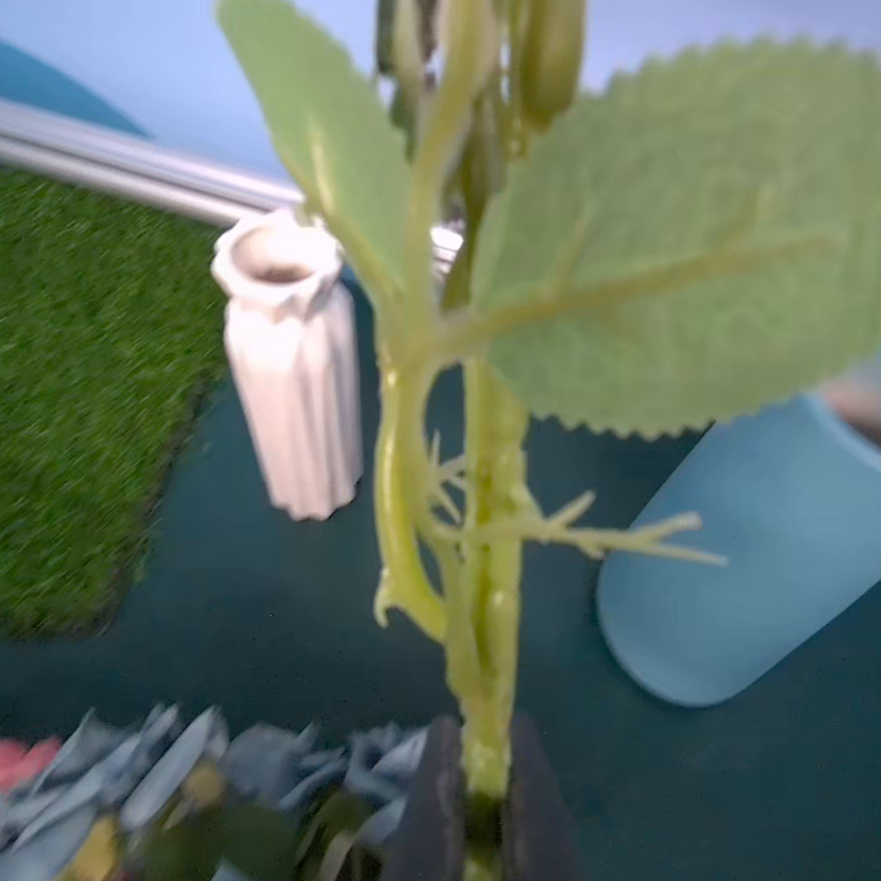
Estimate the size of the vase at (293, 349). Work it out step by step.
Actual size ≈ 16.4 cm
Opposite edges: (269, 214), (323, 517)
Apparent size = √((323 − 269)² + (517 − 214)²) = 308 px
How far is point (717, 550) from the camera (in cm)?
25.7
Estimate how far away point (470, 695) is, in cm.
8.3
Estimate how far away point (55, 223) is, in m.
0.499
